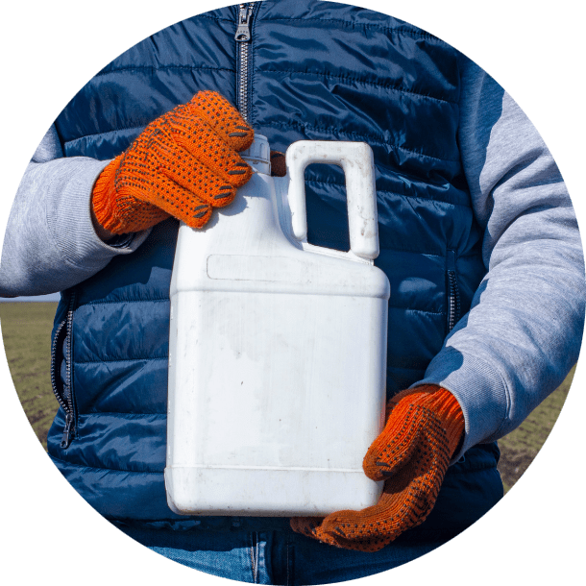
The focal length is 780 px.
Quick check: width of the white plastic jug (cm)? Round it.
About 17 cm.

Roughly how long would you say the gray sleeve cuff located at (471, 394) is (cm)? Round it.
About 9 cm.

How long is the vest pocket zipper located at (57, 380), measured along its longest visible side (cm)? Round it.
About 15 cm.

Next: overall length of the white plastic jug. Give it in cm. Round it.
About 30 cm.

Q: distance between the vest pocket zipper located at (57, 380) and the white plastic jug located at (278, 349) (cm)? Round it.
About 27 cm.

